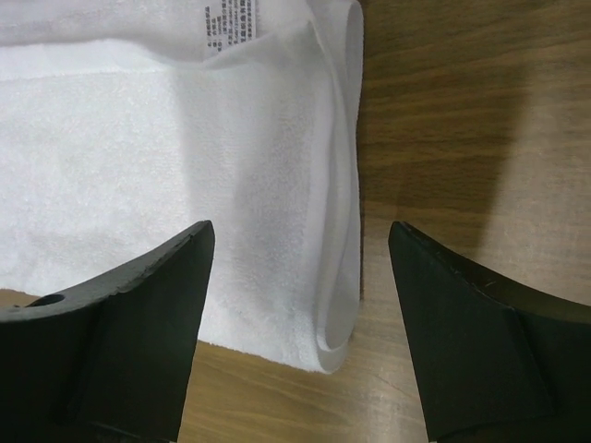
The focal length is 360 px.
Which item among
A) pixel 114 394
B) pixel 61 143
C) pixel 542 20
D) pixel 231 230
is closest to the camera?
pixel 114 394

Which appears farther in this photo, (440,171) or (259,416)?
(259,416)

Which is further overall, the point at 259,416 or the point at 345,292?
the point at 259,416

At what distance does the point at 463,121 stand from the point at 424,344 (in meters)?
0.094

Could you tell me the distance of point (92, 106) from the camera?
194mm

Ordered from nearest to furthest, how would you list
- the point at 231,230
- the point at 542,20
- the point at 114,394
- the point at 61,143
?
1. the point at 114,394
2. the point at 542,20
3. the point at 231,230
4. the point at 61,143

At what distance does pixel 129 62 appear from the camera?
0.177 m

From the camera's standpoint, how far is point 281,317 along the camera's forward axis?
0.527 feet

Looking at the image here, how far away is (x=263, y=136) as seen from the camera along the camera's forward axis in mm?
158

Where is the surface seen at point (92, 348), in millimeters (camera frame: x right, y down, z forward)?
(-36, 23, 63)

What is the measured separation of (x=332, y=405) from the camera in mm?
210

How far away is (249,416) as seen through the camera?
23.8 cm

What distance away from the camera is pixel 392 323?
183mm

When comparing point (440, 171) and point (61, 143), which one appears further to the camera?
point (61, 143)

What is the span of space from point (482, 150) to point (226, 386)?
20.6cm

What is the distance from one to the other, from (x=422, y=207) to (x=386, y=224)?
0.061 ft

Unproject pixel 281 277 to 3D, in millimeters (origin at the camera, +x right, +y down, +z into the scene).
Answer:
(-8, 27, 160)

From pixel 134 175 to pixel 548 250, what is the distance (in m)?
0.200

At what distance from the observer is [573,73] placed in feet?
0.437

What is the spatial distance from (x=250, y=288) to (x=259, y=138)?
0.068 metres

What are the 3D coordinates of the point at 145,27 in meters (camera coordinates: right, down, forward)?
(-0.072, -0.088, 0.171)

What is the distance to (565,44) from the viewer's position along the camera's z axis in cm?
13.2

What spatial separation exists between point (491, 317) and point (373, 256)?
11.0 centimetres
